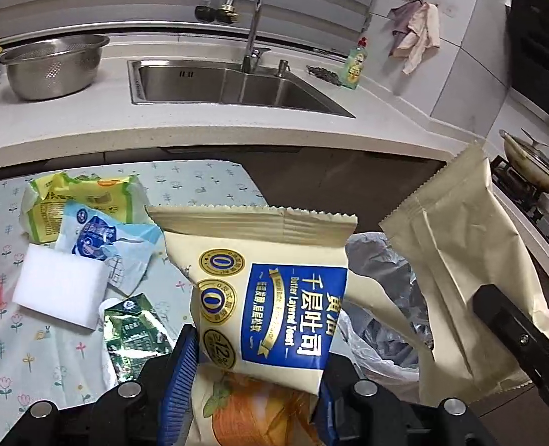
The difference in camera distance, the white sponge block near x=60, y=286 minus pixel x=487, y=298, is 11.7cm.
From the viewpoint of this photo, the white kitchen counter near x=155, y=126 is 48.4cm away.
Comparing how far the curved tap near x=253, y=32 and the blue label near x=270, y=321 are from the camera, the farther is the curved tap.
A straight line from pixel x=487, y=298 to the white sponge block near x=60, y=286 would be 34.8cm long.
